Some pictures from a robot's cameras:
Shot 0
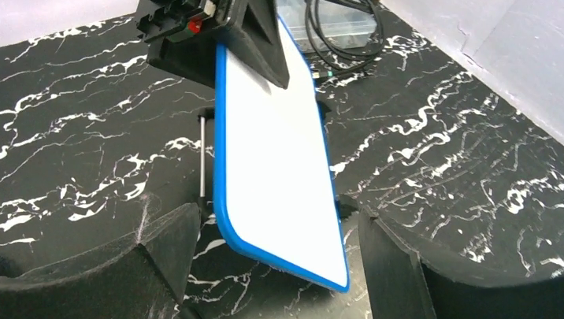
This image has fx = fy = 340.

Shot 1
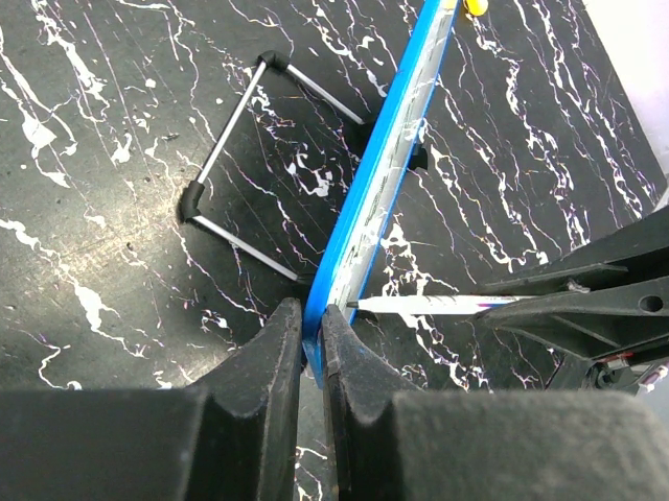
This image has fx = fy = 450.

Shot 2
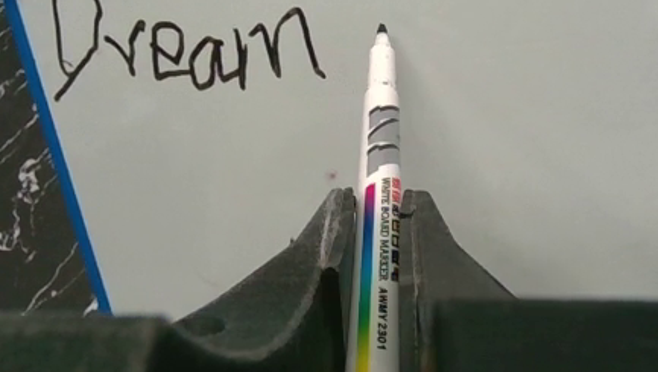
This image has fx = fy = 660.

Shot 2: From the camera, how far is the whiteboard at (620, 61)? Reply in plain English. From where the picture was taken, the whiteboard at (620, 61) is about 0.189 m away.
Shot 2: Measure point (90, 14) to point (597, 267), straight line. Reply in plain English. Point (90, 14) and point (597, 267) sit about 0.205 m from each other.
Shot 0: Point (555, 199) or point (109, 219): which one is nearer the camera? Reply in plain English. Depth-wise, of point (555, 199) and point (109, 219), the nearer is point (109, 219).
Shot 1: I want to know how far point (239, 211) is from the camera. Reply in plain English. Point (239, 211) sits 0.327 m from the camera.
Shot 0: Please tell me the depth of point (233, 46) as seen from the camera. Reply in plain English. From the lens, point (233, 46) is about 0.219 m away.
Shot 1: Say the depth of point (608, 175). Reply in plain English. Seen from the camera, point (608, 175) lies at a depth of 0.610 m.
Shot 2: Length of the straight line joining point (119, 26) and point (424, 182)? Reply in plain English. The 3D distance between point (119, 26) and point (424, 182) comes to 0.126 m.
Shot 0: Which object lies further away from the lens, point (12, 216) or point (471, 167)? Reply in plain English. Of point (12, 216) and point (471, 167), the more remote from the camera is point (471, 167).
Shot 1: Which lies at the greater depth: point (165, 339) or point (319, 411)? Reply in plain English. From the camera's viewpoint, the farther of point (165, 339) and point (319, 411) is point (319, 411).
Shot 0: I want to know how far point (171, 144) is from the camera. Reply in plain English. The distance from the camera to point (171, 144) comes out to 0.406 m.
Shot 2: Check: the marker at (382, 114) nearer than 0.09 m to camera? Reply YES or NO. NO.
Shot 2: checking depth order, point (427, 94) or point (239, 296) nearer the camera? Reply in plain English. Comparing how far point (427, 94) and point (239, 296) are from the camera, the nearer is point (239, 296).
